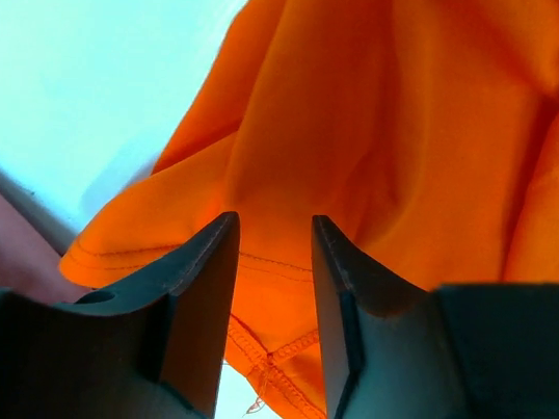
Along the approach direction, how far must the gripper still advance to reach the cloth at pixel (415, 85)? 2.6 centimeters
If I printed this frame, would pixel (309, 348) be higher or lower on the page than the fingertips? lower
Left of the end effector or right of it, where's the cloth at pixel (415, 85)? right
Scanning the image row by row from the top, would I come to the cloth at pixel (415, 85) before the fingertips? yes
